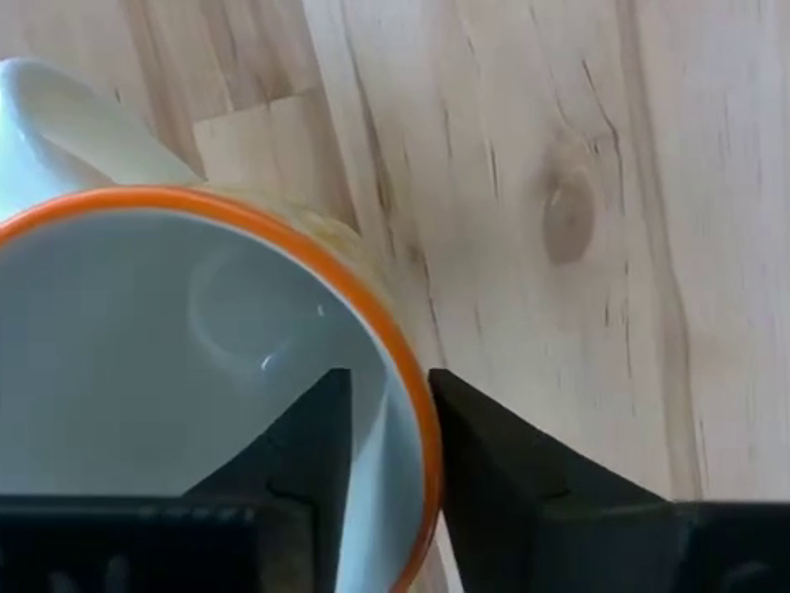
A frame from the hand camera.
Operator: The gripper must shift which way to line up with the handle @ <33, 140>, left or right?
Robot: left
